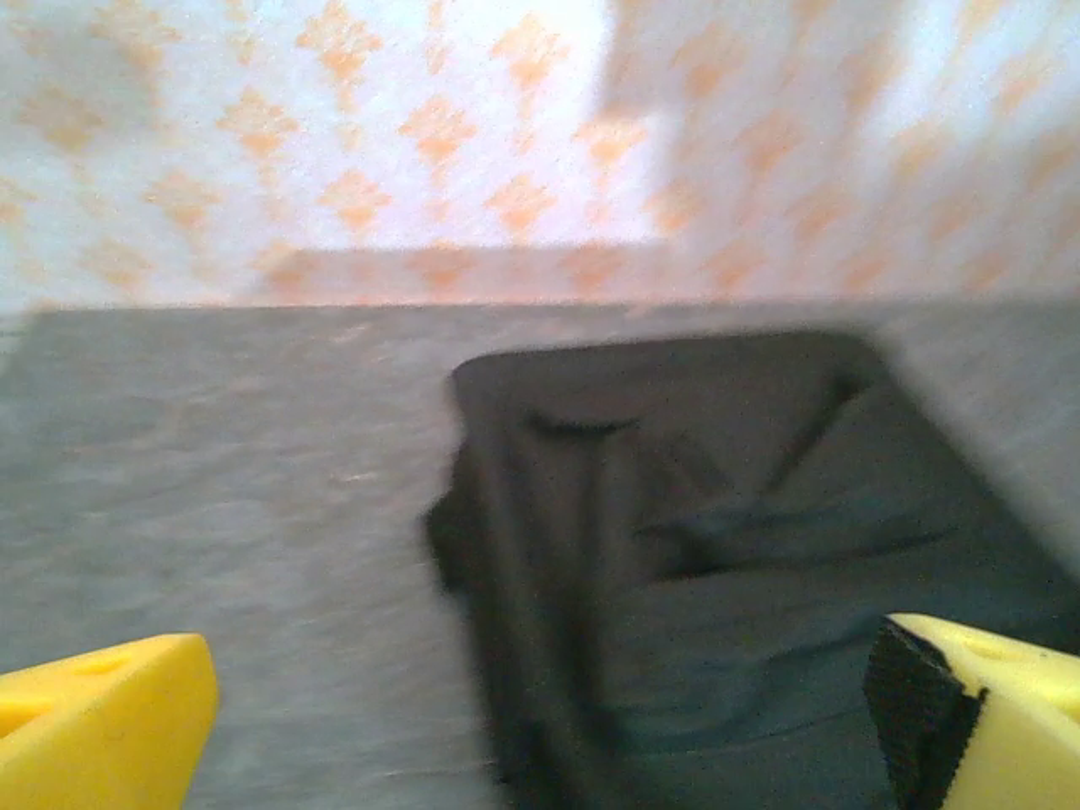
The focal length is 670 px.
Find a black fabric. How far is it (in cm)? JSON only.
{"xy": [680, 530], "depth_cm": 29.7}
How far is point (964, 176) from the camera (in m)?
0.62
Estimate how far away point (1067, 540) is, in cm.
46.6
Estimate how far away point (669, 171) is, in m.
0.59
